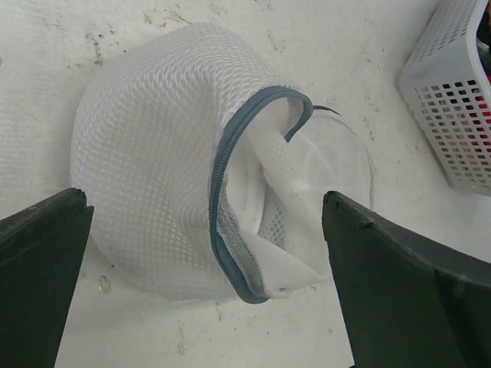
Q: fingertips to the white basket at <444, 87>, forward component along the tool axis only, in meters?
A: Around 0.259 meters
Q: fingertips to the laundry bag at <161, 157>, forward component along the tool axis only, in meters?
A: Around 0.033 meters
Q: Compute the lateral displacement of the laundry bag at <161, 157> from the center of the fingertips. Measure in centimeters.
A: Left by 2.1 centimeters
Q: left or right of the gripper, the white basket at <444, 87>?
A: Right
